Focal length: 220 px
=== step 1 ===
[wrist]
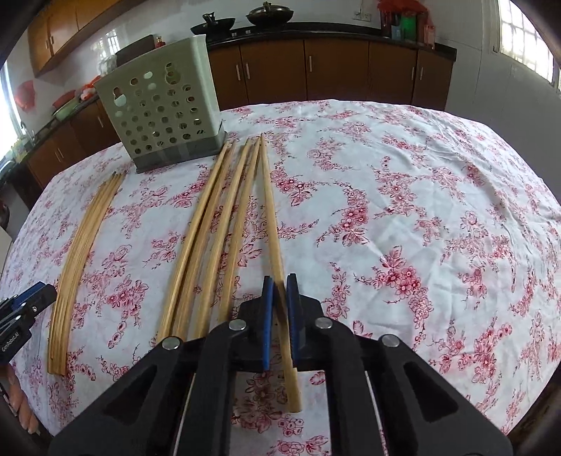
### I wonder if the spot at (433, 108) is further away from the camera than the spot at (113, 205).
yes

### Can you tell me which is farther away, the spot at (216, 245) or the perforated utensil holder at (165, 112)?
the perforated utensil holder at (165, 112)

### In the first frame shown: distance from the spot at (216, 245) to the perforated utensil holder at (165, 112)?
161 mm

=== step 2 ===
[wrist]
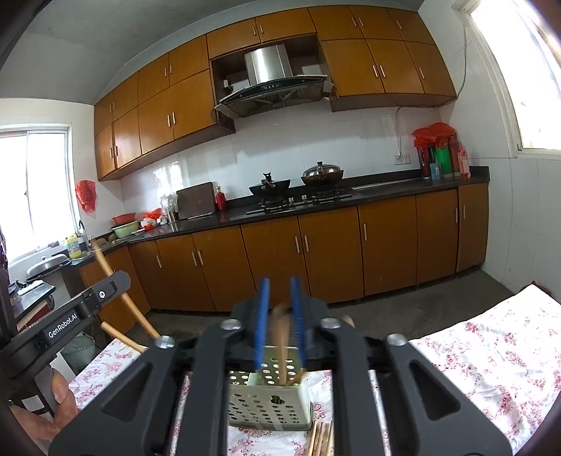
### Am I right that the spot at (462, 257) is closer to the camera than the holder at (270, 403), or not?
no

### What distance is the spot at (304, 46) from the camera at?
1329 mm

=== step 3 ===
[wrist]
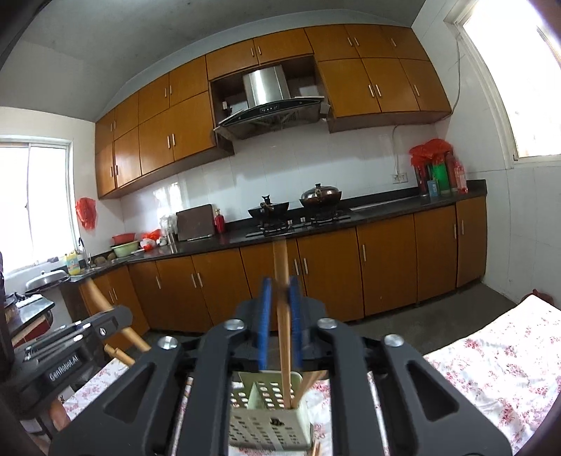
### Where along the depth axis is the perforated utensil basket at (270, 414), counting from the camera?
161 mm

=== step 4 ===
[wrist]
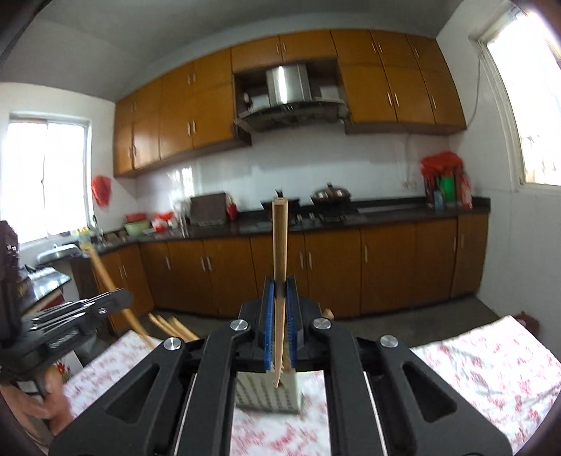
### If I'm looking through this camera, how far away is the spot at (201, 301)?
1655 mm

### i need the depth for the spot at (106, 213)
1792 mm

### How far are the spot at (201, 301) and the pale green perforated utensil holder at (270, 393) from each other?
1567 mm

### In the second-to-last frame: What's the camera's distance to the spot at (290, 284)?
109 mm

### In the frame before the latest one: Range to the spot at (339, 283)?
1323 mm

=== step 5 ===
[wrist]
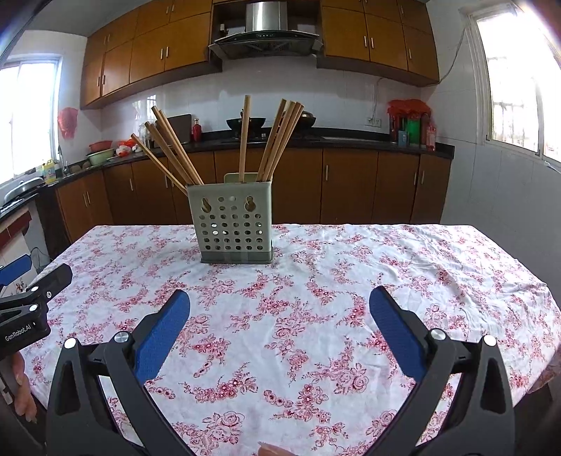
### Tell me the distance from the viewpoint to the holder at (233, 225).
332 mm

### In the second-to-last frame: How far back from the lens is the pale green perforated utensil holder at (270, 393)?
272 mm

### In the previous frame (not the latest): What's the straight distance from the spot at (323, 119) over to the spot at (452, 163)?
1217 mm

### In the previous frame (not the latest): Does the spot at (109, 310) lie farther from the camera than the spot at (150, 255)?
no

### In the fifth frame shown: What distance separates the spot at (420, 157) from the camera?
1341 mm

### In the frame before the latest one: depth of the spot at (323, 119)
1666 mm

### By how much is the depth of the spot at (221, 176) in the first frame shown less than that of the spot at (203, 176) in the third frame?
1743 mm

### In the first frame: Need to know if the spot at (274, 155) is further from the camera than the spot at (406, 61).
no

